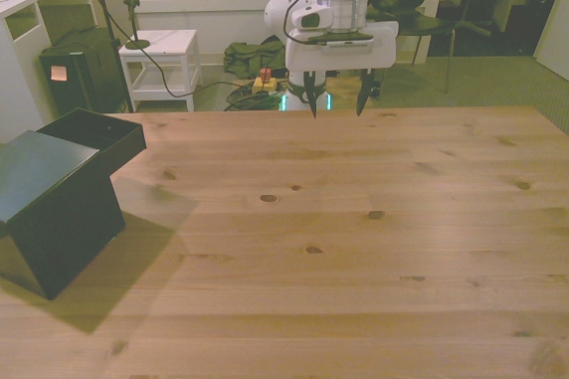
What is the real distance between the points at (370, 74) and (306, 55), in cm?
12.6
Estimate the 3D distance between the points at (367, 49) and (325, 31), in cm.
8.3
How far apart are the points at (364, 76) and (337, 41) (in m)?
0.09
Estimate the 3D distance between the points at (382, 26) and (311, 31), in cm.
12.3
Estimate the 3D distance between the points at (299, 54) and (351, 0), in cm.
12.2
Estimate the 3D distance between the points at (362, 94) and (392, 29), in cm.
12.8
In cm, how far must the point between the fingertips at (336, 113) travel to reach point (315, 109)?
4.7
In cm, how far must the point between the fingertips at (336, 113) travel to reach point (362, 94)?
6.2
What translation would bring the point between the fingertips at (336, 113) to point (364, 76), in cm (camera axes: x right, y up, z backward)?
4.1, 6.7, 4.7
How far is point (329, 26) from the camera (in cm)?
65.4
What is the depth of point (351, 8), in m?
0.64
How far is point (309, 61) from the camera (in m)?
0.70
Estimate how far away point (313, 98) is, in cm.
74.3
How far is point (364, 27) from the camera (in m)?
0.67
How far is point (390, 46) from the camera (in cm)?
68.9
